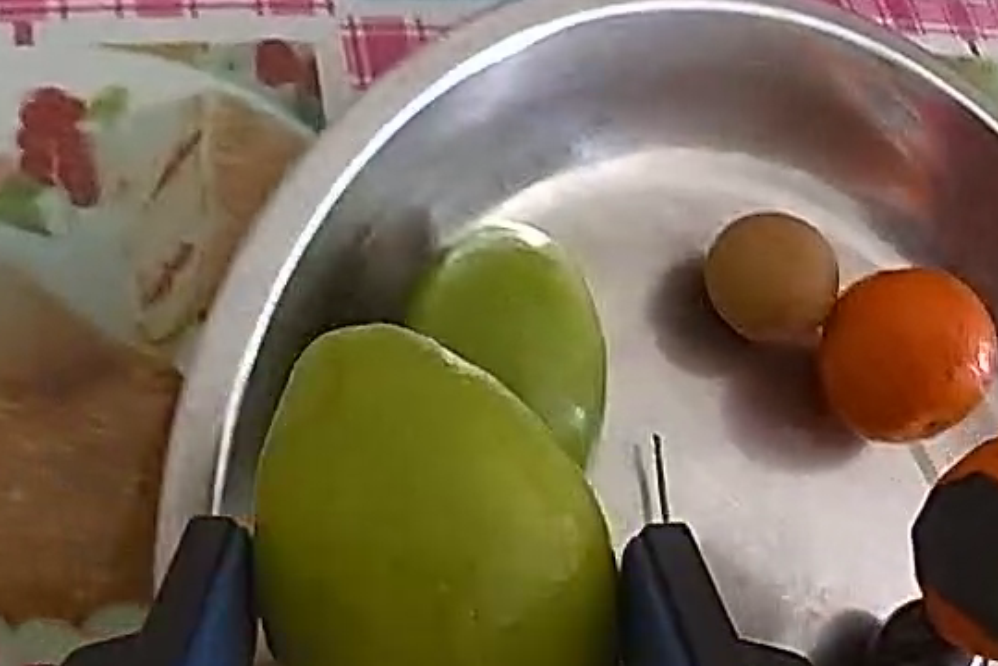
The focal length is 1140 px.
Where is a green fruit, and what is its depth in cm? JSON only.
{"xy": [429, 552], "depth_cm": 10.7}
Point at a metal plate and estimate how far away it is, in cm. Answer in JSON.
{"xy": [625, 119], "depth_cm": 22.1}
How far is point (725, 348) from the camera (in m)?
0.223
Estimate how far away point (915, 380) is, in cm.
20.3
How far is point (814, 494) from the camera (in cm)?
21.9
